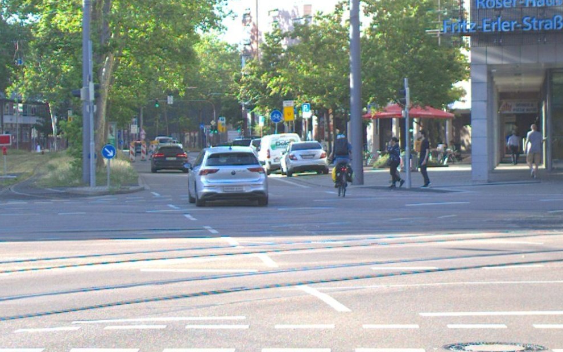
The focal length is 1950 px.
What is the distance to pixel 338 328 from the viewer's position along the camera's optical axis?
1607cm

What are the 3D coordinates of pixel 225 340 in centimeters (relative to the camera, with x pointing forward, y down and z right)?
(1513, 127, -43)

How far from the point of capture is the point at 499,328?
1600cm

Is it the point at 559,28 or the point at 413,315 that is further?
the point at 559,28

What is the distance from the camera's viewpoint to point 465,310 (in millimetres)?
17777

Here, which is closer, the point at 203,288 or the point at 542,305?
the point at 542,305

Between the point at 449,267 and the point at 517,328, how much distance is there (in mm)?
7530

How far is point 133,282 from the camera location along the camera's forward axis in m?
21.5

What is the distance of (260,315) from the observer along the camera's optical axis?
56.3 feet

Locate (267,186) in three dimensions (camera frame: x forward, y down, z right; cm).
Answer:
(4579, 25, -32)

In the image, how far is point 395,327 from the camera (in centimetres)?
1605

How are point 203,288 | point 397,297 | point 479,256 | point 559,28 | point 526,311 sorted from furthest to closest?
point 559,28 → point 479,256 → point 203,288 → point 397,297 → point 526,311

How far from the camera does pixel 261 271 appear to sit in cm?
2307

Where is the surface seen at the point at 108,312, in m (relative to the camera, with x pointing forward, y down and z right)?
(17.99, 1.25, -1.60)

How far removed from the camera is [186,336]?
1547cm

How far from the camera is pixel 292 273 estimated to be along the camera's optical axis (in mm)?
22575

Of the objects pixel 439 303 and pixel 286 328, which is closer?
pixel 286 328

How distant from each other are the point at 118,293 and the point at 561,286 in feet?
14.9

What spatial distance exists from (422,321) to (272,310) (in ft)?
5.58

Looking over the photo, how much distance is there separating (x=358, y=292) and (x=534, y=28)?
44011mm

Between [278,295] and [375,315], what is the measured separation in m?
2.80

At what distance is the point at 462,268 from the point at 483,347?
8819 mm

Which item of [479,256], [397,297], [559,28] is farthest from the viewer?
[559,28]
